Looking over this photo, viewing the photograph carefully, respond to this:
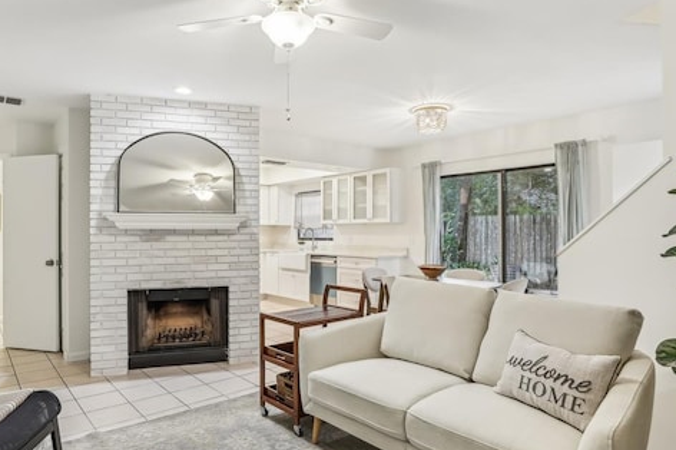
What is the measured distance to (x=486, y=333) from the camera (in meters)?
2.50

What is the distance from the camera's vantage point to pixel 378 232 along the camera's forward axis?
6.97 metres

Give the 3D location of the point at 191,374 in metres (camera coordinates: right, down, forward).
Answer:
(-1.28, 1.30, 3.81)

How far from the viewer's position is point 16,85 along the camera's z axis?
137 inches

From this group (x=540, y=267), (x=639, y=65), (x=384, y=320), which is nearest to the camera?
(x=384, y=320)

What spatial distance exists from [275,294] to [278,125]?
376 cm

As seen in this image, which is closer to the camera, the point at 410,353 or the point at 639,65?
the point at 410,353

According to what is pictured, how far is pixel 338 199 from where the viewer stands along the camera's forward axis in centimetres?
726

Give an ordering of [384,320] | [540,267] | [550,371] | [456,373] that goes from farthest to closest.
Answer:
[540,267], [384,320], [456,373], [550,371]

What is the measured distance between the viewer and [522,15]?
8.79 ft

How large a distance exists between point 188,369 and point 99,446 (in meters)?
1.49

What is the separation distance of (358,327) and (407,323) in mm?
301

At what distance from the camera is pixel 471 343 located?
2.51 m

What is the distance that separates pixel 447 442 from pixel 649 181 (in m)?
1.64

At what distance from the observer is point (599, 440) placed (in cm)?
158

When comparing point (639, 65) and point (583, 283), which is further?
point (639, 65)

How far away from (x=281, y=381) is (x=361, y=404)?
820 mm

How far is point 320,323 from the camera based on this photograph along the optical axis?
115 inches

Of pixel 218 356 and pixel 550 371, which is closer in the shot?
pixel 550 371

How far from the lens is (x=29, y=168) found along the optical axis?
4.48m

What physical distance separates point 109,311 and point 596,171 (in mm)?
4882

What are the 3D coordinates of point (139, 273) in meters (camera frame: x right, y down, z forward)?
(-1.79, 0.43, 3.94)

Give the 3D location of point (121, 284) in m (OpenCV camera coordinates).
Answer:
(-1.93, 0.53, 3.87)
